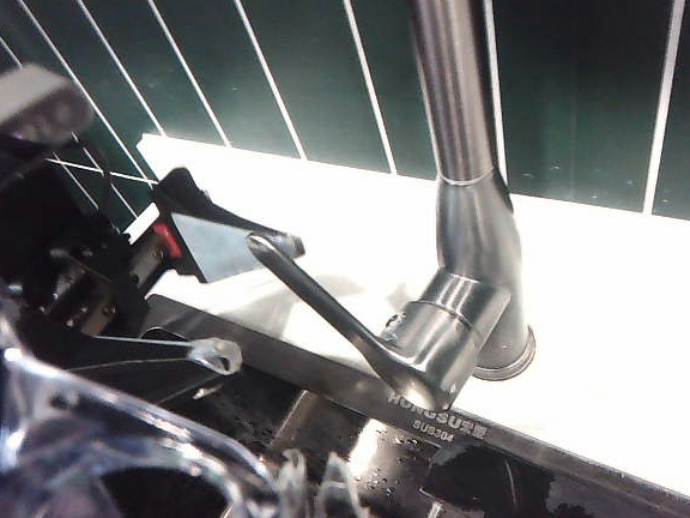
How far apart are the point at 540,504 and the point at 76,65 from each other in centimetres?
48.1

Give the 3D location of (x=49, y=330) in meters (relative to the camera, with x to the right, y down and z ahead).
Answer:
(-0.110, 0.027, 0.209)

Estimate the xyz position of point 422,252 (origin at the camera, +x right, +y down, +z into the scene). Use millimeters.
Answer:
(56, -5, 390)

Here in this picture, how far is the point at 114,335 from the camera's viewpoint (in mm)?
257

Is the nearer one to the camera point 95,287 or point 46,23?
point 95,287

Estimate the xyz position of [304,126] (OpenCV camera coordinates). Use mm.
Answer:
(-28, -92, 380)

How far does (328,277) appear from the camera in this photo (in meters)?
0.403

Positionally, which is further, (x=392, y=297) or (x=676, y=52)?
(x=392, y=297)

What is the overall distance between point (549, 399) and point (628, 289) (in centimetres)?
8.6

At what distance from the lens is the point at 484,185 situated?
219 mm

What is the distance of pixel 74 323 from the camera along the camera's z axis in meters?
0.241

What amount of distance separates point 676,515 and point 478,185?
173 millimetres

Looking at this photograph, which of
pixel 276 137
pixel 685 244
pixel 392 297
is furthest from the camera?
pixel 276 137

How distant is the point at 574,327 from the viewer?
31.8 centimetres

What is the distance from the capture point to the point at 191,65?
39.5cm

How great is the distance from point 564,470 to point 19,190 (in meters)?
0.275

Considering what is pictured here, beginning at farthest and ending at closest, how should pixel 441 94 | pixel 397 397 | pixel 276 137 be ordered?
pixel 276 137
pixel 397 397
pixel 441 94

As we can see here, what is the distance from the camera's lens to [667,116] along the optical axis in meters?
0.245

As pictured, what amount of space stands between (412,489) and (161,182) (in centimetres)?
20.2

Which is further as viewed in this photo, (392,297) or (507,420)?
(392,297)

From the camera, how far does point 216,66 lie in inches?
15.00

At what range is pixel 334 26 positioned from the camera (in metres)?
0.303
